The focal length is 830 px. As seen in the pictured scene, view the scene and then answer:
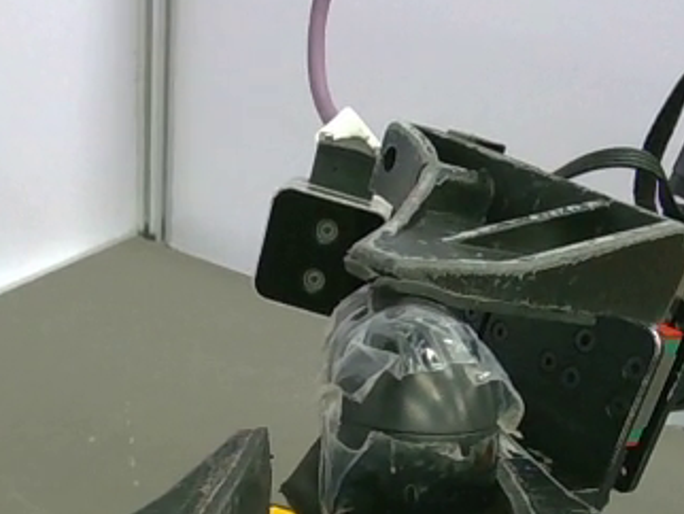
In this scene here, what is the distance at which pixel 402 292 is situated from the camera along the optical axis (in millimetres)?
135

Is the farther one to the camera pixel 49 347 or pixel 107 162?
pixel 107 162

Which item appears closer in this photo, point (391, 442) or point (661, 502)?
point (391, 442)

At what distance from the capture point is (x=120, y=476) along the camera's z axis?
1.917ft

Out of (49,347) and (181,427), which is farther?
(49,347)

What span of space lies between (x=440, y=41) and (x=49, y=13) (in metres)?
0.372

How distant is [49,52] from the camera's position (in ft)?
2.728

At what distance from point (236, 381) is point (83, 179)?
13.20 inches

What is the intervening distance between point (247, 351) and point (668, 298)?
61.4 centimetres

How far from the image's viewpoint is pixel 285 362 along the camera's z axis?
0.758 m

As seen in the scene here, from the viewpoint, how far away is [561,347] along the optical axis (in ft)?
0.662

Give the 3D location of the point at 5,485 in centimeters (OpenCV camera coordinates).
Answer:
(-23.2, 15.7, 56.2)

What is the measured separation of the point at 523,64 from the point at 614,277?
63.1 centimetres

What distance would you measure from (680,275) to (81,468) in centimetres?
50.7

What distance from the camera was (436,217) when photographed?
202 mm

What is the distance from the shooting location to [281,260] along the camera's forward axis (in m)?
0.291

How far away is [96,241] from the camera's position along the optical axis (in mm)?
958

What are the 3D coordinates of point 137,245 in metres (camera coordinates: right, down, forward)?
(-0.234, -0.011, 0.960)

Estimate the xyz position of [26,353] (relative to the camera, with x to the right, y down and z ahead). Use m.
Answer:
(-0.274, 0.085, 0.720)

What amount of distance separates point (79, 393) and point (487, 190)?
1.758 feet

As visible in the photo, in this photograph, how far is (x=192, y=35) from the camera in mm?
930

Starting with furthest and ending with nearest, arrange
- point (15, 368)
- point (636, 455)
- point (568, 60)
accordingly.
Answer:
point (568, 60) > point (15, 368) > point (636, 455)

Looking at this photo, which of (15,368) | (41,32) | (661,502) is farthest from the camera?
(41,32)
